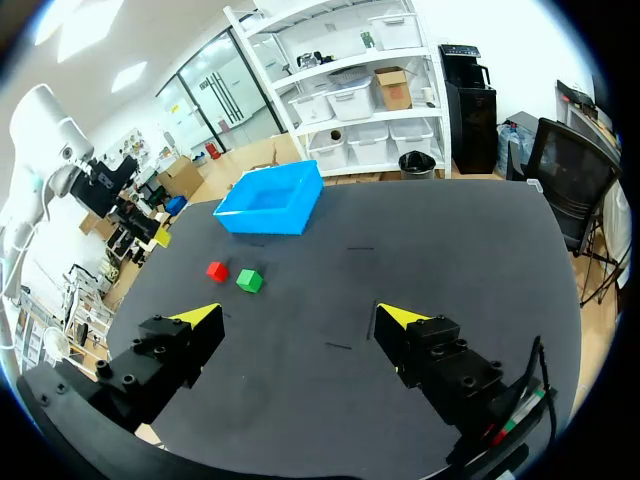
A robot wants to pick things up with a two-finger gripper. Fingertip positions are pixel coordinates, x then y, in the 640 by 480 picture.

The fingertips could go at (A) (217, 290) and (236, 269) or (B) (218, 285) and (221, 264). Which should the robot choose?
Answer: B

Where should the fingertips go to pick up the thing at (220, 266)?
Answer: [[211, 283], [227, 263]]

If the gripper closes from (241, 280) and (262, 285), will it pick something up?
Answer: Yes

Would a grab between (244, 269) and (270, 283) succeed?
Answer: Yes

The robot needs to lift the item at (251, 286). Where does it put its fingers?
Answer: [[239, 299], [263, 266]]

